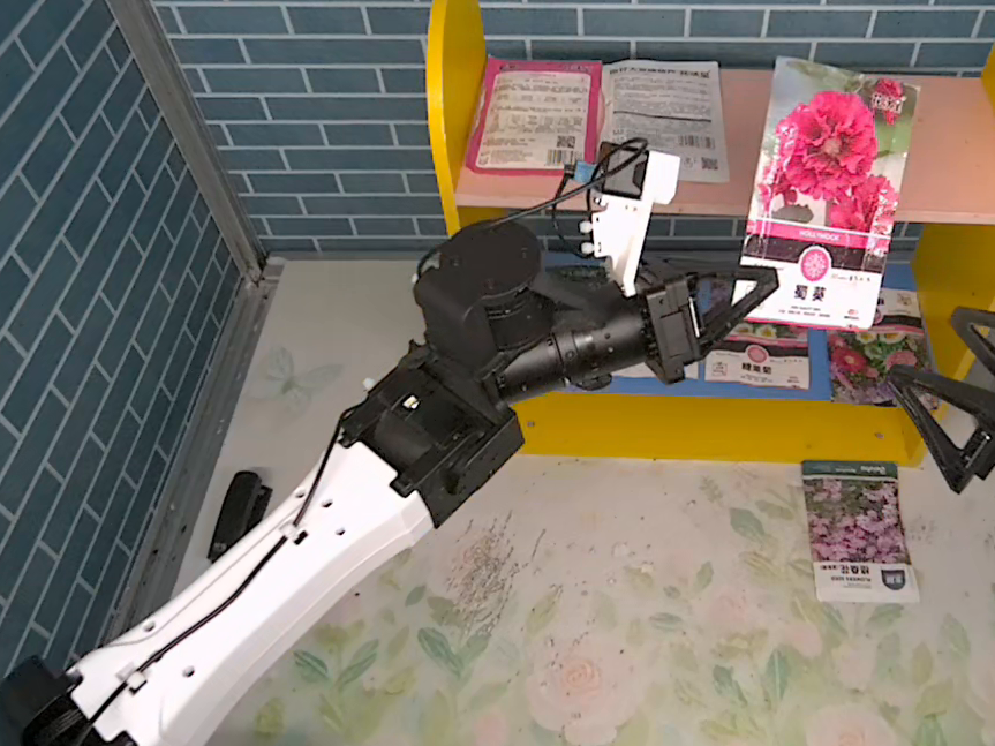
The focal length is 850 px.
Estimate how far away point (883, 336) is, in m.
0.96
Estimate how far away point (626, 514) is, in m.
0.98
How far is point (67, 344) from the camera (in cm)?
86.1
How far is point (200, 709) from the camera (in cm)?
41.4
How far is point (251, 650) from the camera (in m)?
0.43
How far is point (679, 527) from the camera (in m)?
0.97
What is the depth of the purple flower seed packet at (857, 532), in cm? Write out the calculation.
Edge pixels: (809, 537), (905, 527)
Physical span ≈ 11.0 cm
Span in the image = √((905 − 809)² + (537 − 527)²) = 97 px
Depth = focal length × physical span ÷ span in the image = 850 × 11.0 ÷ 97 = 96.4 cm
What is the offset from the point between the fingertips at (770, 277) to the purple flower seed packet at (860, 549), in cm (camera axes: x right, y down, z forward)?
16.2, 27.8, 36.7
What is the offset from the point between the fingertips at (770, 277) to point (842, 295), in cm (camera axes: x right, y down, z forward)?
5.4, 1.2, 2.1
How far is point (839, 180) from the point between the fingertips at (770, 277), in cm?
8.1
